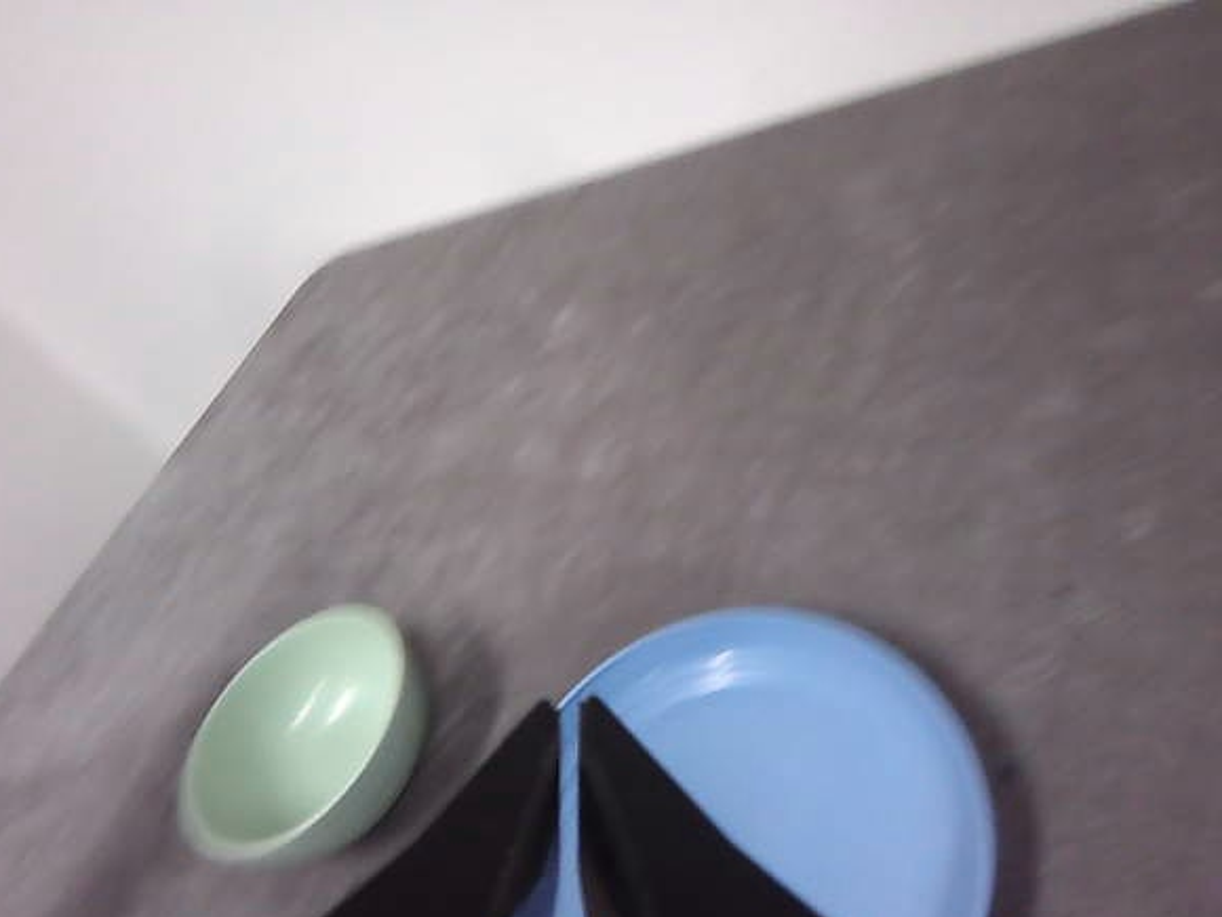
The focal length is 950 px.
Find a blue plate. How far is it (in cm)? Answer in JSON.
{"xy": [801, 802], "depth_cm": 37.3}
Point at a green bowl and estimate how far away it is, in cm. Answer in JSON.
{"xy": [308, 730], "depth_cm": 53.9}
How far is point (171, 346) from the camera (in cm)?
121.8
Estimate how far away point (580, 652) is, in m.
0.484
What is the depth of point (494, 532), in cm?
58.4
